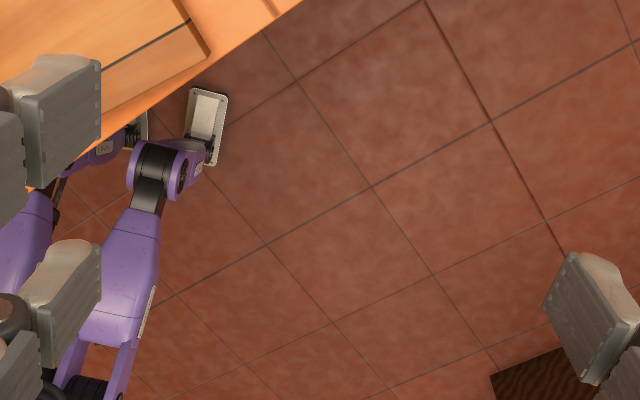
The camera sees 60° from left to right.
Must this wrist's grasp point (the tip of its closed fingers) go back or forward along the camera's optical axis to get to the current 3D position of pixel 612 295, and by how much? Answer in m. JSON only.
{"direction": "back", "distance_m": 0.018}

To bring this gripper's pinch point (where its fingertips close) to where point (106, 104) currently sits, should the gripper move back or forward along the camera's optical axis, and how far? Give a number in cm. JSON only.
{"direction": "forward", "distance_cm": 29.6}

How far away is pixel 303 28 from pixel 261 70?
0.148 meters

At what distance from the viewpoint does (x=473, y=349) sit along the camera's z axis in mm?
1813

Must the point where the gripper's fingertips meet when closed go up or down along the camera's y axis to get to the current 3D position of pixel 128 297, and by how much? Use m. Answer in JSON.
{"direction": "down", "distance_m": 0.145}

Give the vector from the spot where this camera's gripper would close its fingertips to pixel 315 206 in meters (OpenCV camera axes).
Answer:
(-0.017, 0.008, 1.406)

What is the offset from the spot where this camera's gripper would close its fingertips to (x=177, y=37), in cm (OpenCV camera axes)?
(-11.3, -13.4, 26.7)

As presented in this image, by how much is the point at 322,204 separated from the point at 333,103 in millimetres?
301

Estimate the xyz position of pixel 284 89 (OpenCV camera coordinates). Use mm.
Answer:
(-90, -279, 1391)

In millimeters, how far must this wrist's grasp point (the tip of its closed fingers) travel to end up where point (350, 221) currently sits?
1431

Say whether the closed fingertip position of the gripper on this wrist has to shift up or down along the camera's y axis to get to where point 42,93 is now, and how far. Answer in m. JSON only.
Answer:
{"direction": "up", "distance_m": 0.031}

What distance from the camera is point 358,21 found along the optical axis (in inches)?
51.22

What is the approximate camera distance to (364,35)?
1317 millimetres

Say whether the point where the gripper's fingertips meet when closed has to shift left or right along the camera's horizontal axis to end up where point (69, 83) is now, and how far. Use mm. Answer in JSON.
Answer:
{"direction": "left", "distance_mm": 57}

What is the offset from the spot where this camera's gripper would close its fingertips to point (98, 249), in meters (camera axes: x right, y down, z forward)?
(-0.066, 0.004, 0.002)

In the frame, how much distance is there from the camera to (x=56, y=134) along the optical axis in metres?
0.116

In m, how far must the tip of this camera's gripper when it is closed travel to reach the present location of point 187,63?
0.319

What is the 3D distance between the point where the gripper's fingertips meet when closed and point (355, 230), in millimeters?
1448

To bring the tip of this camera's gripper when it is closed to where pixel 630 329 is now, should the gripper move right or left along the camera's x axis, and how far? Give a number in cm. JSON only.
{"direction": "right", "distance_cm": 6.8}

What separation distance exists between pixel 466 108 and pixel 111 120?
1.088 meters
